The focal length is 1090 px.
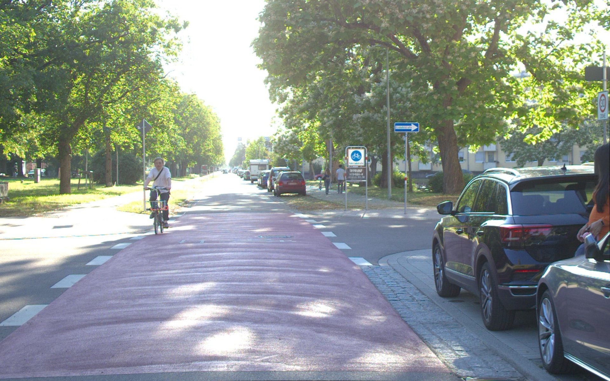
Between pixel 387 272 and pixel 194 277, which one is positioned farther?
pixel 387 272

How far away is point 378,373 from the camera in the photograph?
8.53 metres

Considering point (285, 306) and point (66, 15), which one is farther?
point (66, 15)

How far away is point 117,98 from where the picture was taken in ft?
170

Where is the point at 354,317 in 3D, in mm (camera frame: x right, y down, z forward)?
(542, 1375, 11527)

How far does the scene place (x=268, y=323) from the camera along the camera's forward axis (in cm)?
1108

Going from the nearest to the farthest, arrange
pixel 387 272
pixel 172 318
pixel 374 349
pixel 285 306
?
pixel 374 349 < pixel 172 318 < pixel 285 306 < pixel 387 272

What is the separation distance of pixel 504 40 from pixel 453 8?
6877 millimetres

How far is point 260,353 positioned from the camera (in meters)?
9.27

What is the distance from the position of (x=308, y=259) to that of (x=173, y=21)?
100 ft

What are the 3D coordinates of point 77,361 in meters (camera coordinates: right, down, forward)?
(-1.91, 1.47, 9.23)

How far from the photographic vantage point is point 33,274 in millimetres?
15920

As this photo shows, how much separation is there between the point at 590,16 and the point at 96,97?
24.6 m

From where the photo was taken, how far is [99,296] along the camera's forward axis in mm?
13368

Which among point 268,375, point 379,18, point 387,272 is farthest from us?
point 379,18

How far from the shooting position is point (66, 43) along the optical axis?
4189cm

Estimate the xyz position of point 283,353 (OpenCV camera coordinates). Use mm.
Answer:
(-170, 1424, 9354)

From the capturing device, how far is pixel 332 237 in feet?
77.1

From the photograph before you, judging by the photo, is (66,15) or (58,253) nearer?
(58,253)

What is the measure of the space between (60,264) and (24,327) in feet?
20.4

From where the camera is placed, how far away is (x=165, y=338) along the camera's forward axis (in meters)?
10.2

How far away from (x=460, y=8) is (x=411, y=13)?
1701 millimetres

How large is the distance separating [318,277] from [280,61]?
25631mm
